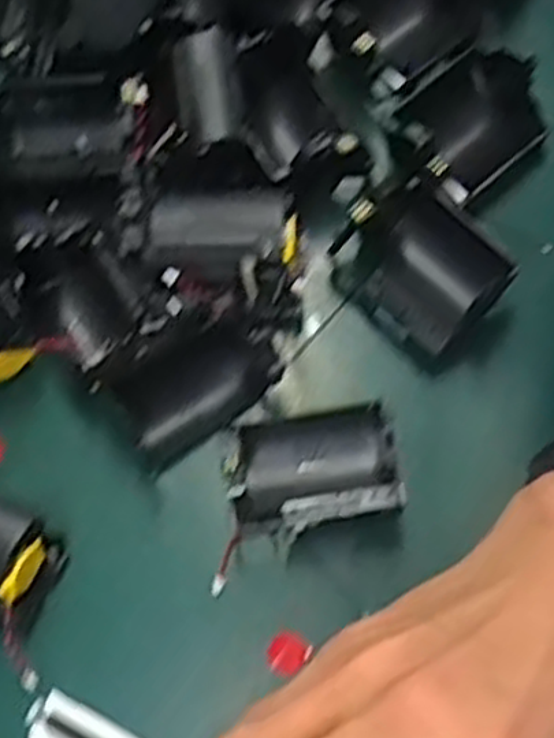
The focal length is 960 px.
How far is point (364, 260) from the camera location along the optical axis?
44.1 centimetres

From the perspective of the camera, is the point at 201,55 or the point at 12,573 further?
the point at 201,55

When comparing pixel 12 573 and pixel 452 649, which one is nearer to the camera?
pixel 452 649

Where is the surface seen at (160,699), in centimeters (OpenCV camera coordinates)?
(-4.8, 13.8, 38.9)

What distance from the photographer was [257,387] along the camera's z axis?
43.2 cm

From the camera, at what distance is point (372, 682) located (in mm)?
245

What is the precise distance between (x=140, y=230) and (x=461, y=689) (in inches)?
10.40

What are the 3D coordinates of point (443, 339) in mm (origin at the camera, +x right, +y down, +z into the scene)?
(75, -13, 433)

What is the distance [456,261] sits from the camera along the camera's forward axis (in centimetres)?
43.9

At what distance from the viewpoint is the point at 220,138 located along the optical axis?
44.0cm

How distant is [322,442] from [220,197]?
0.121 metres

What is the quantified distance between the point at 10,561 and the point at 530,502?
0.666 feet

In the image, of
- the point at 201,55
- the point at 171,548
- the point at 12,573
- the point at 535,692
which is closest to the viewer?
the point at 535,692

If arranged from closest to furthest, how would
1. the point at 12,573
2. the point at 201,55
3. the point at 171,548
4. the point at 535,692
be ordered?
1. the point at 535,692
2. the point at 12,573
3. the point at 171,548
4. the point at 201,55

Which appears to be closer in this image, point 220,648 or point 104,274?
point 220,648

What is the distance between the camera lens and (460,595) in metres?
0.268

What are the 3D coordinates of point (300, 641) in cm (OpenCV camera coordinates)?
(1.0, 11.2, 38.6)

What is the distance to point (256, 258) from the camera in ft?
1.383

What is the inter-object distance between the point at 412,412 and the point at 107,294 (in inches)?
5.88

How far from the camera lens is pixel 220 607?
0.399 metres

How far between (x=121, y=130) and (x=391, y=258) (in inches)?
5.40

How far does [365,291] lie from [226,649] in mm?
173

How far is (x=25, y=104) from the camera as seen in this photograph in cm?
48.6
